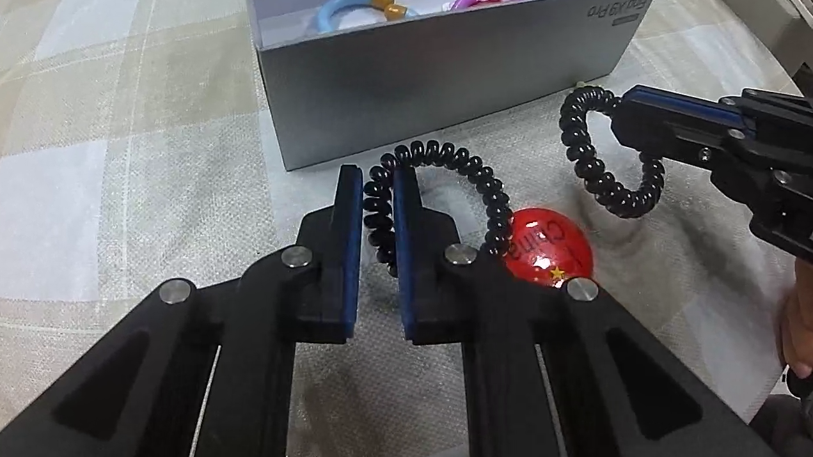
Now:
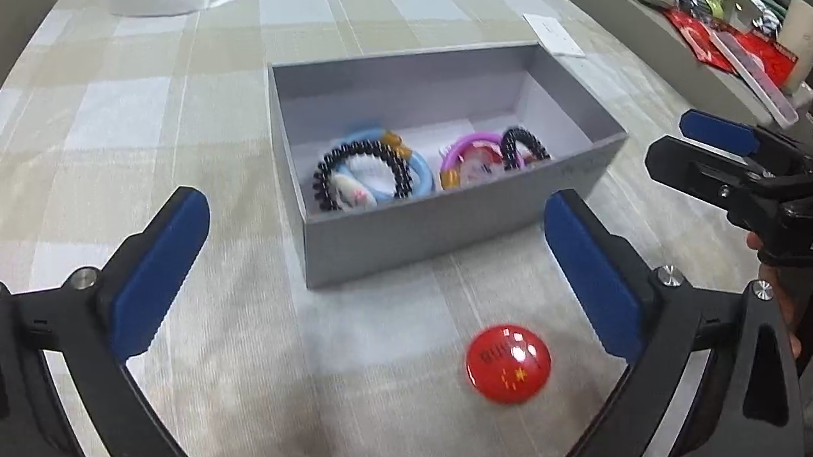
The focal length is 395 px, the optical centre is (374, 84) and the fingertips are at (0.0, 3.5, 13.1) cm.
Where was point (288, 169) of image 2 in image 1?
[253, 21]
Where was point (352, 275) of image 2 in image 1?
[338, 151]
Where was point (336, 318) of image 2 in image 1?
[319, 200]
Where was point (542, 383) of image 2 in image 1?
[589, 270]
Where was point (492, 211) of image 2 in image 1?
[509, 58]
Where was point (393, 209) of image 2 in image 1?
[379, 31]
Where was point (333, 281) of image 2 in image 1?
[316, 159]
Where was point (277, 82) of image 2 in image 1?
out of view
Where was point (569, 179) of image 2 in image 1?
[596, 29]
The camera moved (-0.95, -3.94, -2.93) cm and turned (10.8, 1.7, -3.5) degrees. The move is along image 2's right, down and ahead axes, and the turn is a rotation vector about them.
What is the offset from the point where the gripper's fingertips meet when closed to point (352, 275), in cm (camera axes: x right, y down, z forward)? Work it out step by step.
In image 1: (338, 151)
Lens distortion: too large to triangulate
Estimated depth ≈ 16.9 cm
Right of the camera ≈ -1.0 cm
Down from the camera ≈ 8.9 cm
Offset = (right, down, depth) - fingertips = (-1.0, 8.9, 16.9) - (0.0, 3.5, 13.1) = (-1.0, 5.4, 3.8) cm
If I closed now, would that point be between the fingertips? no
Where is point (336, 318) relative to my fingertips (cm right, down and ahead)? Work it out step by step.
In image 1: (319, 200)
Lens distortion: too large to triangulate
Estimated depth ≈ 15.8 cm
Right of the camera ≈ -1.8 cm
Down from the camera ≈ 10.7 cm
Offset = (right, down, depth) - fingertips = (-1.8, 10.7, 15.8) - (0.0, 3.5, 13.1) = (-1.8, 7.2, 2.7) cm
If I closed now, would that point be between the fingertips? no
